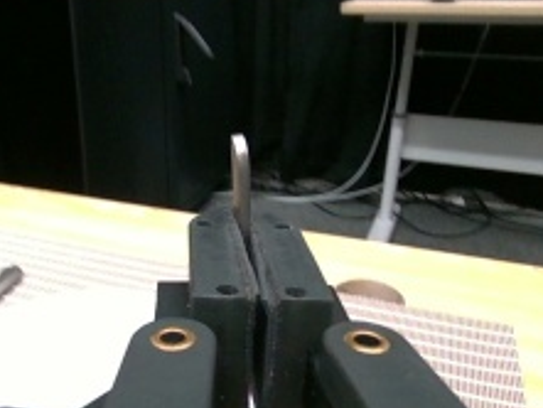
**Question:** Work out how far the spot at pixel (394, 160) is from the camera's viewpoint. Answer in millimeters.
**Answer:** 1783 millimeters

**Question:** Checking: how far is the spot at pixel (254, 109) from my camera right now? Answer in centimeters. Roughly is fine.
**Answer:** 215 centimeters

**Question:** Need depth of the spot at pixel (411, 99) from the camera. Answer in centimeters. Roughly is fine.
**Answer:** 181 centimeters

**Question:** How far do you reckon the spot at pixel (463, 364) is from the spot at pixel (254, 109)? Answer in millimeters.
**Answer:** 1887 millimeters

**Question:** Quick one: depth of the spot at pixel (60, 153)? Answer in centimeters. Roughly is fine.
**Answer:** 147 centimeters

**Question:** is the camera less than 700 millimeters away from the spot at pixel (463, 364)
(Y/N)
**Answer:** Y

